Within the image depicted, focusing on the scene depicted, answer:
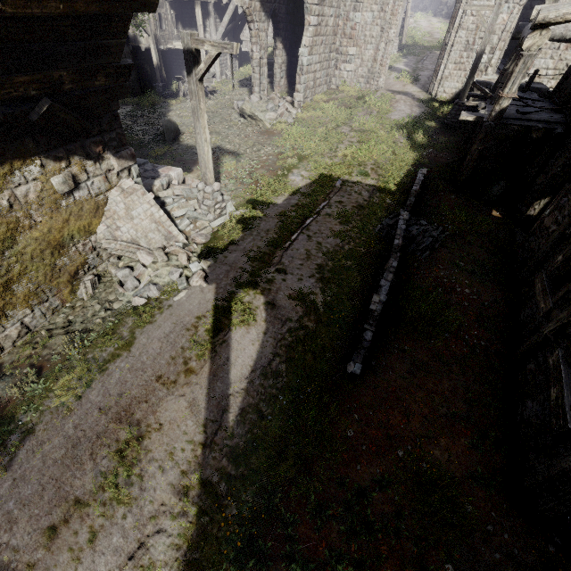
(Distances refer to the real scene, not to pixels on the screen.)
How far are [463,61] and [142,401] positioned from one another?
23641 millimetres

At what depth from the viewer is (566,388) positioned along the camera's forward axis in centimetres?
446

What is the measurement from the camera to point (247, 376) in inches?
225

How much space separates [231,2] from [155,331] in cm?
2798

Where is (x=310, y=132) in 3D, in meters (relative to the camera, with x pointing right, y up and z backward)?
(1.24, 7.75, -14.46)

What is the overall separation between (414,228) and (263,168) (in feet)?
22.7

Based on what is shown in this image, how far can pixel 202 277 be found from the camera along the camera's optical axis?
740 centimetres

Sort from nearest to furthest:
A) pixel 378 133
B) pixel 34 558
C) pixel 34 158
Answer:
1. pixel 34 558
2. pixel 34 158
3. pixel 378 133

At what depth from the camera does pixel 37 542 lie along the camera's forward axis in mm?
4047

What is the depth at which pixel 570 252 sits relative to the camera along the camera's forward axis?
5840mm

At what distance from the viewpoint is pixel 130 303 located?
720 cm

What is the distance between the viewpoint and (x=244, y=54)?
3397 cm

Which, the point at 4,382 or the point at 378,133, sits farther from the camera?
the point at 378,133

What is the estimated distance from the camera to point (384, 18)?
17391mm

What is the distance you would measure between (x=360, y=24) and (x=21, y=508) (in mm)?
25424

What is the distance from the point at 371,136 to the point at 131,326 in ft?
46.1

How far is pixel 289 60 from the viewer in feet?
66.4

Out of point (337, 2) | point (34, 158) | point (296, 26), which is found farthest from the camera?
point (296, 26)

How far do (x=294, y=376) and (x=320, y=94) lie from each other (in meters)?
19.5

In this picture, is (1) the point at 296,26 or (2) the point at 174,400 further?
(1) the point at 296,26

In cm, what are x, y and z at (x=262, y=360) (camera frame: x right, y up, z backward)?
(-48, -158, -596)

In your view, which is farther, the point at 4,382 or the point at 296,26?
the point at 296,26

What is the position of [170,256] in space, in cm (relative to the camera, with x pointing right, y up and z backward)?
(-318, 80, -792)
